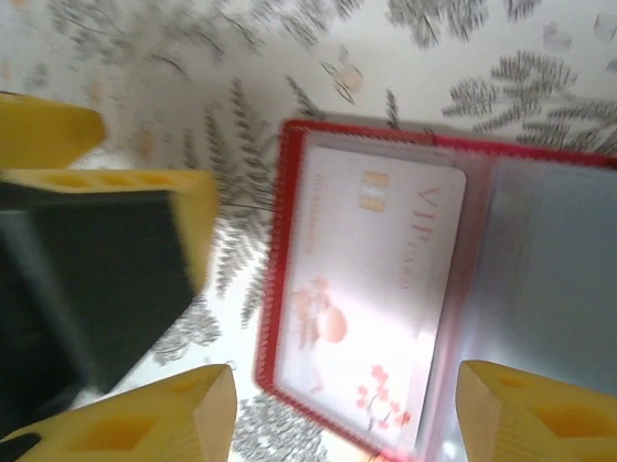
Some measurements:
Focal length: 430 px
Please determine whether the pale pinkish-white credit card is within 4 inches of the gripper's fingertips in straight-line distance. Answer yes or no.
Yes
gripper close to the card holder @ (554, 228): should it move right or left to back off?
Left
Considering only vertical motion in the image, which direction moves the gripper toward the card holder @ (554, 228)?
Up
